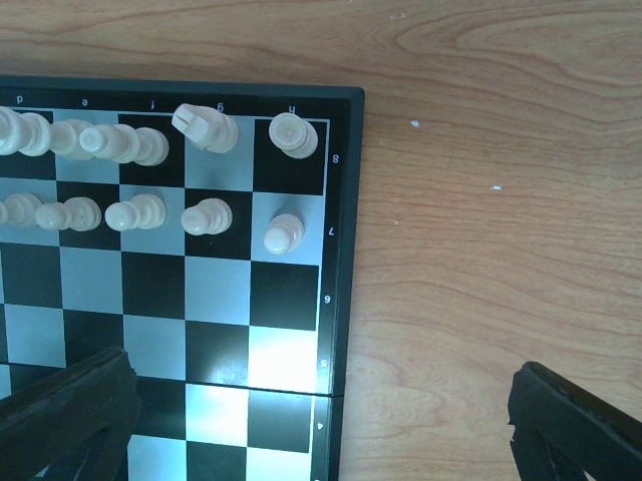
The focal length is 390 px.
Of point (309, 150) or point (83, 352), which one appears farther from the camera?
point (83, 352)

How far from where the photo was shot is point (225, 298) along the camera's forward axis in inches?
7.31

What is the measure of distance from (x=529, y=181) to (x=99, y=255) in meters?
0.206

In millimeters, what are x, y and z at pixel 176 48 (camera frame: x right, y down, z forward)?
(-69, -91, 186)

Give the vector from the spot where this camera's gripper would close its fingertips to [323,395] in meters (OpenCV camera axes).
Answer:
(0.000, 0.042, 0.095)

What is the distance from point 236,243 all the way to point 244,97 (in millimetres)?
64

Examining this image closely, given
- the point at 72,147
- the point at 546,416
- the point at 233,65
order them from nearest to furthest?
the point at 546,416 → the point at 72,147 → the point at 233,65

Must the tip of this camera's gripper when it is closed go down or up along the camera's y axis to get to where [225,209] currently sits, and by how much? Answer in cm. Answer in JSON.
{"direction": "up", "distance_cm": 4.7}

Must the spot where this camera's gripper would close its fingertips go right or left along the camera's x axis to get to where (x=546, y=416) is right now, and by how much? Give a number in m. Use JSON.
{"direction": "right", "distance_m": 0.044}

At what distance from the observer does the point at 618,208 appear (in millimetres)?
179

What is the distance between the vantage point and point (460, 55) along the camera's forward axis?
0.175 m

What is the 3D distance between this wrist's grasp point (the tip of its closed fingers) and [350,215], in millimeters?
93

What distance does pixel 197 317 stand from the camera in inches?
7.41

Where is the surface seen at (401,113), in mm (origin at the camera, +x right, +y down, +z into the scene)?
(37, -58, 181)

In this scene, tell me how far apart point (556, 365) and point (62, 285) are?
248mm

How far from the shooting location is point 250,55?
0.183m

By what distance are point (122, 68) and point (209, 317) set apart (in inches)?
5.03

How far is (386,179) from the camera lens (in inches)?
7.34

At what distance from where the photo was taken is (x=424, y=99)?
179mm

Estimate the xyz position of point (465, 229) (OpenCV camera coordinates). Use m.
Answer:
(0.069, -0.005, 0.187)

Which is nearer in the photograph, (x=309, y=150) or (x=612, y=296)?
(x=309, y=150)

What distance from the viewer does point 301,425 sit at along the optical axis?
7.58 inches

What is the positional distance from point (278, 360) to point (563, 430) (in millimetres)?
135

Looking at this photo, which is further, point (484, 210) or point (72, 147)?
point (484, 210)

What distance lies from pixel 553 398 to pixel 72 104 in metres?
0.209

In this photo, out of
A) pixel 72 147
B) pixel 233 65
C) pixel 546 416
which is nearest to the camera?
pixel 546 416

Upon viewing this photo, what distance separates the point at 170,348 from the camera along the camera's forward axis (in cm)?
19.2
